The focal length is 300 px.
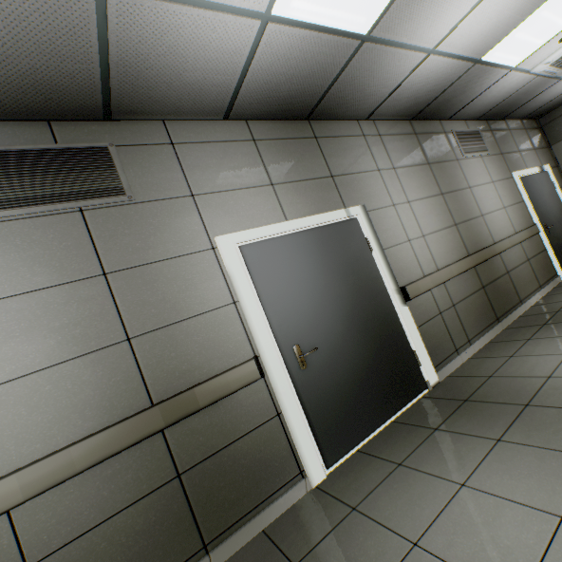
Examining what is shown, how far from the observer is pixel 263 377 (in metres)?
2.42

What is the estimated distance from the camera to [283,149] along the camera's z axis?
322cm

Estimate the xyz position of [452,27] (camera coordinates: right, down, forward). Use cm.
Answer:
(162, -240, 288)

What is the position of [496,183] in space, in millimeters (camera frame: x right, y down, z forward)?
(3767, -1699, 5243)

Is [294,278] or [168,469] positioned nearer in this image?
[168,469]

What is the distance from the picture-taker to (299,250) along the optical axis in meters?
2.95

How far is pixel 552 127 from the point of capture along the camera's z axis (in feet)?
22.4

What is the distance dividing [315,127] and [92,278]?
9.22 ft

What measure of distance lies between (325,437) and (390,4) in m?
3.53

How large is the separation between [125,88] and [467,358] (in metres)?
4.37

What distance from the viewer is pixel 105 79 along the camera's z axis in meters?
2.12

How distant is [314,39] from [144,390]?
2925mm

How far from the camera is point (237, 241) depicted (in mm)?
2667

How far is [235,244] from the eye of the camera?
8.78 ft

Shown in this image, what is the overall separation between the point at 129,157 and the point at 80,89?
490 mm

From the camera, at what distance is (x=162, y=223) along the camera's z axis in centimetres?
244

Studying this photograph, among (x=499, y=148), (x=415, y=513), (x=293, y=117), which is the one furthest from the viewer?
(x=499, y=148)

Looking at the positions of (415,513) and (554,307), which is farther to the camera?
(554,307)

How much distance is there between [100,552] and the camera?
1.77 metres

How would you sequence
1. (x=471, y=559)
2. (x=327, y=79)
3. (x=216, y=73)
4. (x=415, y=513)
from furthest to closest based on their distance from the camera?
(x=327, y=79), (x=216, y=73), (x=415, y=513), (x=471, y=559)

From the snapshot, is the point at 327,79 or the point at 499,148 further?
the point at 499,148

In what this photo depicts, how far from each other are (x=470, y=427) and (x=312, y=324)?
1494mm

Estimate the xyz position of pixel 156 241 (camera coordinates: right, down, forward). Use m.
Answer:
(-0.96, -0.30, 2.38)
